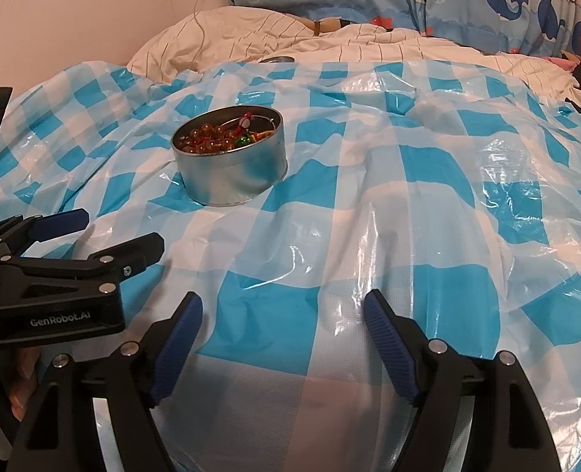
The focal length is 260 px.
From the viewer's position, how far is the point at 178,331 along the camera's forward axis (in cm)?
8.5

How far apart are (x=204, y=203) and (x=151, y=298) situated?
9.2cm

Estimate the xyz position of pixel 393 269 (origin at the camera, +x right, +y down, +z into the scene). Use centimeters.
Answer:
(4.8, 1.6, 11.5)

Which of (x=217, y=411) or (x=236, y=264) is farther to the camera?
(x=236, y=264)

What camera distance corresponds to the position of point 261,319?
0.398 ft

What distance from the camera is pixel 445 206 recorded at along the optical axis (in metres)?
0.126

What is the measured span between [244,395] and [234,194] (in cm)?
14.6

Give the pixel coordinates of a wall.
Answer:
(69, 7)

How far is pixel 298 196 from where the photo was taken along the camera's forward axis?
0.574 ft

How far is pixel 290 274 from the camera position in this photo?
141 millimetres

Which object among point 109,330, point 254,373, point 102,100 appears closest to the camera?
point 109,330

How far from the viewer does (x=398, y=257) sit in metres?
0.116

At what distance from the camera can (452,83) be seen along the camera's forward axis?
0.322 m

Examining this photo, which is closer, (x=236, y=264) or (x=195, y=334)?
(x=195, y=334)

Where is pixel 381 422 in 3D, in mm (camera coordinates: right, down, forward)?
(36, 73, 79)

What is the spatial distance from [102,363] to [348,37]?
92.3 cm

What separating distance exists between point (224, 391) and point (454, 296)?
0.362 feet

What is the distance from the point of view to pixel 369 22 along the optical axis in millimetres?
685
